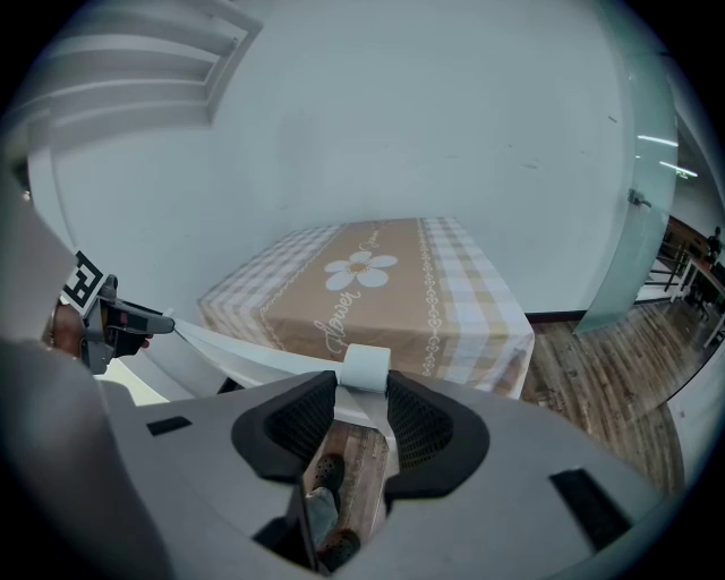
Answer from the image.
please estimate depth for pixel (269, 212)
Use a full sentence.
The image puts pixel (269, 212) at a depth of 88.7 centimetres.
What's the distance to pixel (416, 397) from the camera position? Use a full sentence.
The depth of pixel (416, 397) is 7.4 centimetres.
Quick one: depth of pixel (310, 325)? Use a full sentence.
Relative to the camera, pixel (310, 325) sits at a depth of 27.6 centimetres.
Estimate depth: pixel (350, 330). Use a full sentence.
From where the picture was taken, pixel (350, 330) is about 25.4 centimetres away.
How far is it from pixel (224, 225) over to pixel (310, 325)? Use a full sentence.
Pixel (310, 325) lies at a distance from pixel (224, 225) of about 103.0 centimetres.
How far away does pixel (224, 225) sit from the point where this was shot? Use a full sentence.
In this image, the depth of pixel (224, 225) is roughly 84.2 centimetres.
